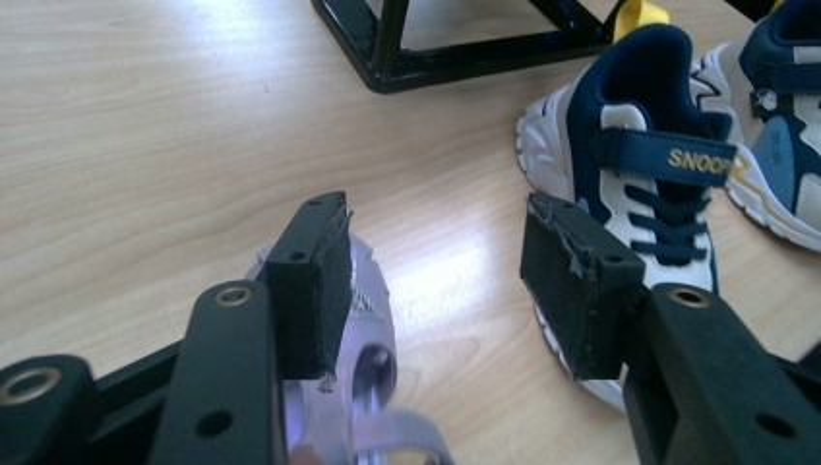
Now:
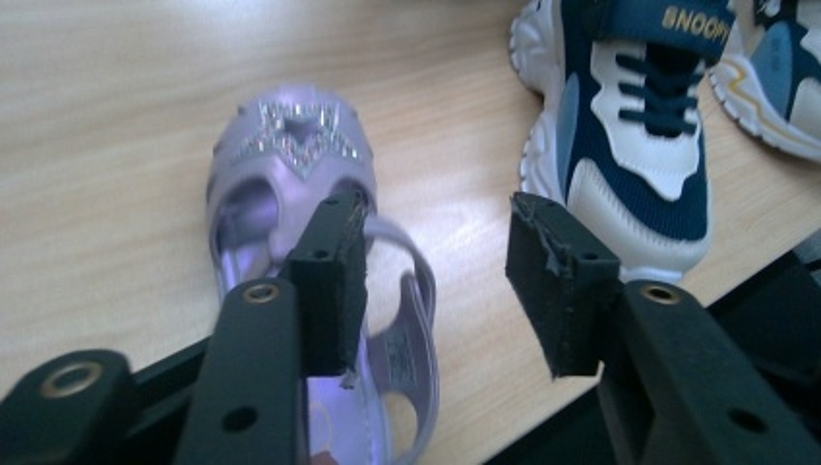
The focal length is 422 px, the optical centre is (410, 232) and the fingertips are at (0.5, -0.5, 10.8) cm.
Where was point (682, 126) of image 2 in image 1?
[692, 254]
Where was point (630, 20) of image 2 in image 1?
[637, 159]
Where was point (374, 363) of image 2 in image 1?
out of view
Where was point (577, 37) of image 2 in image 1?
[585, 162]
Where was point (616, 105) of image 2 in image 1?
[627, 236]
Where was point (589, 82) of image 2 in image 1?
[599, 208]
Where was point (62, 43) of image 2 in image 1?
[88, 180]
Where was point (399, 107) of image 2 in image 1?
[411, 222]
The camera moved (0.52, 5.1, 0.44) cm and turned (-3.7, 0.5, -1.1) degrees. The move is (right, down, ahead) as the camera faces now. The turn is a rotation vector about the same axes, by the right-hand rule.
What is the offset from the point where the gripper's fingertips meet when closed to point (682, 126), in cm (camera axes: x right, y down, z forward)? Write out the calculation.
In image 1: (692, 254)
Lens distortion: small
Without the rotation = (692, 254) rotated by (3.7, -0.5, 1.1) degrees = (686, 232)
Parallax in y = 232 - 126 = 106 px
Pixels from centre = 232 - 232 = 0 px
Depth = (focal length * move down - pixels from centre * move ahead) / parallax = (422 * 5.1 - 0 * 0.44) / 106 = (2152.2 - 0) / 106 = 2152.2 / 106 = 20.3 cm
Right of the camera: about 13.3 cm
Down from the camera: about -5.2 cm
From the fingertips = (right, down, depth) - fingertips = (13.3, -5.2, 20.3) - (0.5, -0.5, 10.8) = (12.8, -4.7, 9.5) cm
Between the fingers? no
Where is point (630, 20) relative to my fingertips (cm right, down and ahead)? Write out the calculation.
In image 1: (637, 159)
Lens distortion: small
Without the rotation = (637, 159) rotated by (3.7, -0.5, 1.1) degrees = (637, 135)
Parallax in y = 135 - 20 = 115 px
Pixels from centre = 135 - 232 = -97 px
Depth = (focal length * move down - pixels from centre * move ahead) / parallax = (422 * 5.1 - (-97) * 0.44) / 115 = (2152.2 - (-42.68)) / 115 = 2194.88 / 115 = 19.1 cm
Right of the camera: about 10.1 cm
Down from the camera: about -9.8 cm
From the fingertips = (right, down, depth) - fingertips = (10.1, -9.8, 19.1) - (0.5, -0.5, 10.8) = (9.6, -9.3, 8.3) cm
Between the fingers? no
